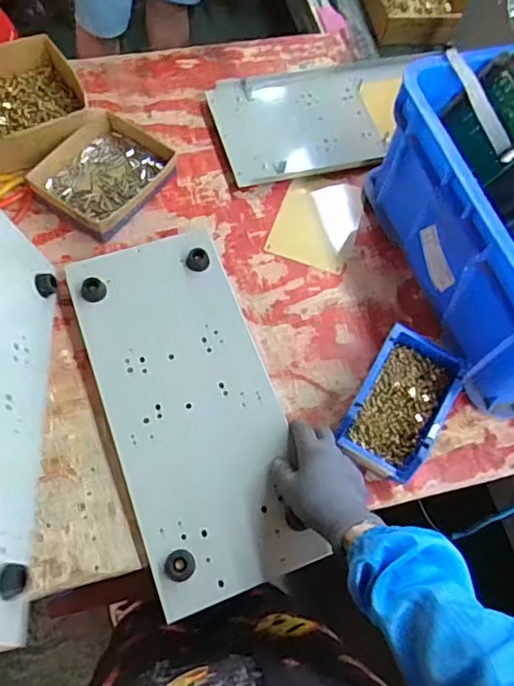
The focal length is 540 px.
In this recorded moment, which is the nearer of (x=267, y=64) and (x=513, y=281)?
(x=513, y=281)

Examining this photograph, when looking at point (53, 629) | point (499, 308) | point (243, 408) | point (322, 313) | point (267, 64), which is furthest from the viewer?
point (53, 629)

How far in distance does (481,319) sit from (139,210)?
0.487 metres

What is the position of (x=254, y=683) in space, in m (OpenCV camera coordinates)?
(-0.002, 0.275, 0.435)

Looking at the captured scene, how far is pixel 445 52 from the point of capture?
0.653 metres

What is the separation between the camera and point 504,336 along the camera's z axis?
1.949ft

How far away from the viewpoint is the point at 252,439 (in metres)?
0.638

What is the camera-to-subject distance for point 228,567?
58.0cm

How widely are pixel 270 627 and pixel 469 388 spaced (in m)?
0.394

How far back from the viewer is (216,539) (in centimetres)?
59.2

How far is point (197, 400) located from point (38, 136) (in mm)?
454

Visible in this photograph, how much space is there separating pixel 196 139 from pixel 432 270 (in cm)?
41.4

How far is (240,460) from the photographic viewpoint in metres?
0.629

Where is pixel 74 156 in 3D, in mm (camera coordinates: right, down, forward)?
(-269, -274, 793)

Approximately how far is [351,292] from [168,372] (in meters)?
0.277

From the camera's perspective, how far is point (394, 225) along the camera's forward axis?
30.08 inches

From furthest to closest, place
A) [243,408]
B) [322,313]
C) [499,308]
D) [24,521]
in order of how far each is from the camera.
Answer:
1. [322,313]
2. [243,408]
3. [499,308]
4. [24,521]

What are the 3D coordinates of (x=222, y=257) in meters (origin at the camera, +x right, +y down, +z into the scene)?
(-0.049, -0.121, 0.763)

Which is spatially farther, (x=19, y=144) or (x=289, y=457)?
(x=19, y=144)

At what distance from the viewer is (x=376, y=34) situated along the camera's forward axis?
0.937 m

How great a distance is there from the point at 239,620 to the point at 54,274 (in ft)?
1.720

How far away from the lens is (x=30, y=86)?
33.00 inches

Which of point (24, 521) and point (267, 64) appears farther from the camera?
point (267, 64)
